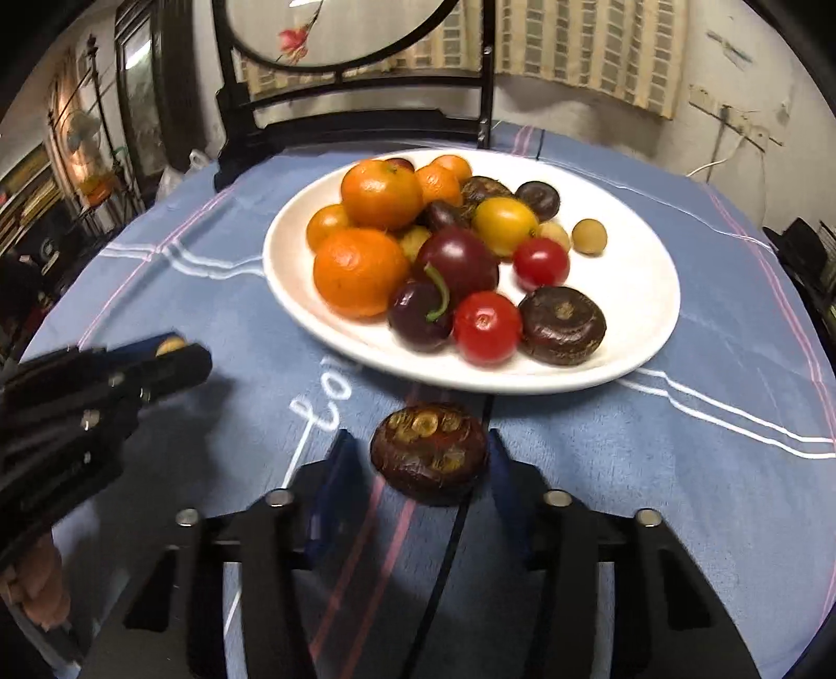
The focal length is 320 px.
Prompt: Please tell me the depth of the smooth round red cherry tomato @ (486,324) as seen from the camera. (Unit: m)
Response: 0.118 meters.

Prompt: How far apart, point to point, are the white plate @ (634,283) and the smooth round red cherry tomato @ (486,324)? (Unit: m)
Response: 0.121 meters.

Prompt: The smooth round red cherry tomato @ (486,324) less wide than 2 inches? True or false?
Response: True.

